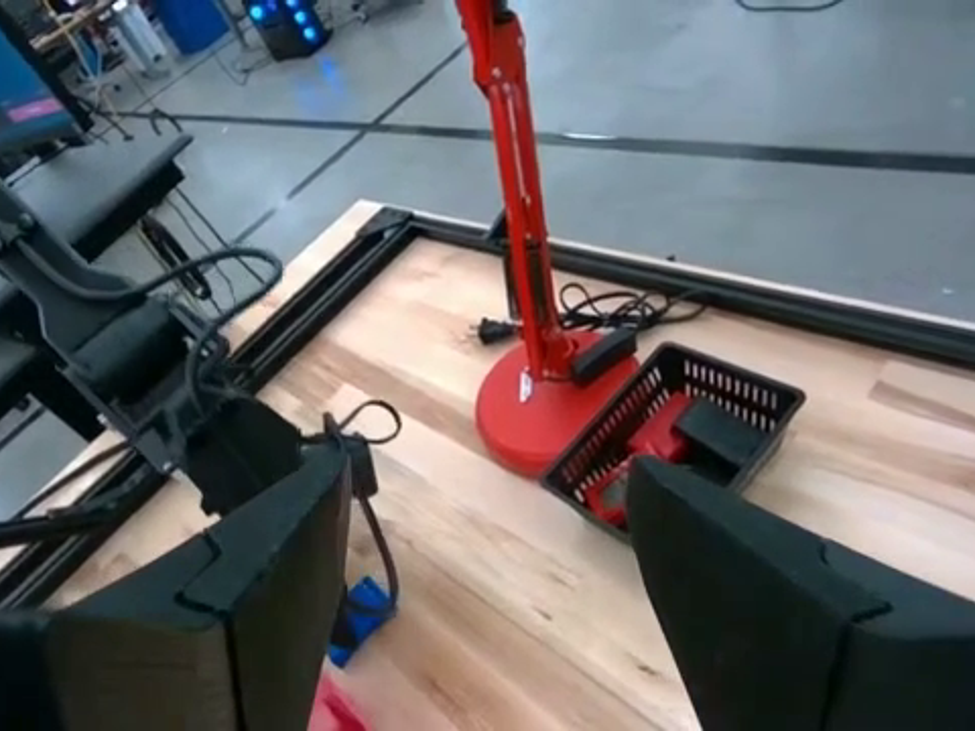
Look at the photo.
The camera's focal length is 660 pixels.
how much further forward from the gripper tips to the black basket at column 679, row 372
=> Roughly 38.8 centimeters ahead of the tips.
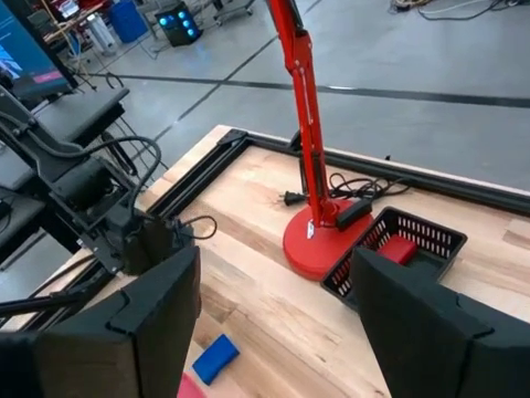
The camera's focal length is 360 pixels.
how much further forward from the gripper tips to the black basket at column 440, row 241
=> Roughly 32.3 centimeters ahead of the tips.
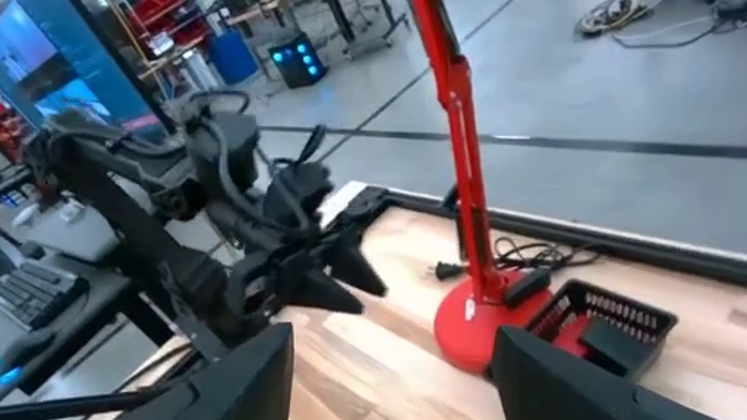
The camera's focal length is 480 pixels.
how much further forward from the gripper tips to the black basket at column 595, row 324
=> Roughly 33.5 centimeters ahead of the tips.
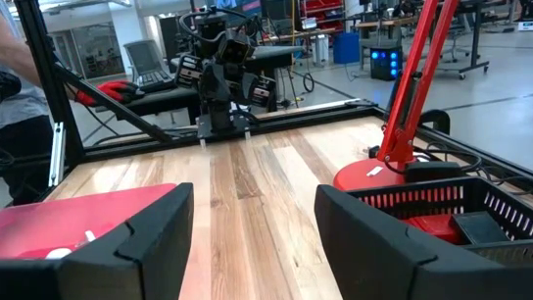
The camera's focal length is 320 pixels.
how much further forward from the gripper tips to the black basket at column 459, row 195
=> Roughly 21.6 centimeters ahead of the tips.
